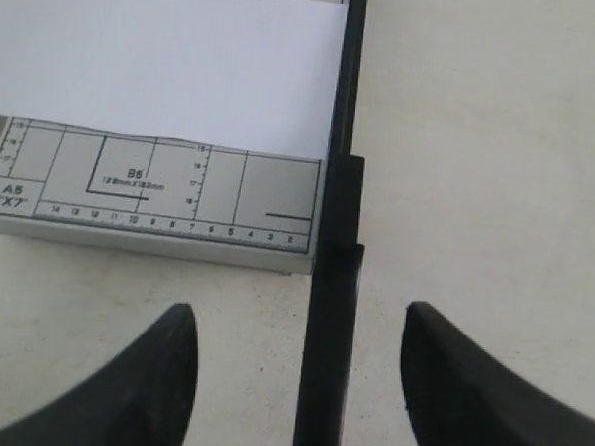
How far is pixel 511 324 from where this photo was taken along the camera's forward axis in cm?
27.0

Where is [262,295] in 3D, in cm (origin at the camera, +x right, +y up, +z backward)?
(-1.9, -4.0, -27.6)

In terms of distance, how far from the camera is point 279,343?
0.877 feet

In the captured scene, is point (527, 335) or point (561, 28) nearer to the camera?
point (527, 335)

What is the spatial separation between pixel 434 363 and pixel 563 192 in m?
0.24

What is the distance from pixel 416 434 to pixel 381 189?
7.90 inches

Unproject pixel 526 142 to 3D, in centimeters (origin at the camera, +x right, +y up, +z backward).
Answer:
(14.3, 5.0, -30.6)

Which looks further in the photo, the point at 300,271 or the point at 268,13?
the point at 268,13

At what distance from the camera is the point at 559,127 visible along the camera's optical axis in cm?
30.9

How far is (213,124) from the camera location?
10.64 inches

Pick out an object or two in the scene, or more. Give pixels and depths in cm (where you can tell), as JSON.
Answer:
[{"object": "cutter blade", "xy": [334, 288]}, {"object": "white paper", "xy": [165, 72], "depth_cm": 28.2}]

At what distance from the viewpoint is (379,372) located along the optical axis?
26.2 cm

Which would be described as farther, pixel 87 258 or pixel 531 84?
pixel 531 84

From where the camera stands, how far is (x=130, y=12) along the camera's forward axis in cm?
29.7

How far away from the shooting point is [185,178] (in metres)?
0.26

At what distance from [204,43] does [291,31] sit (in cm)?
5.2

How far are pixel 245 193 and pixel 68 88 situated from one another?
0.12 meters

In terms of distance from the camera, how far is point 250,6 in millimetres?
298
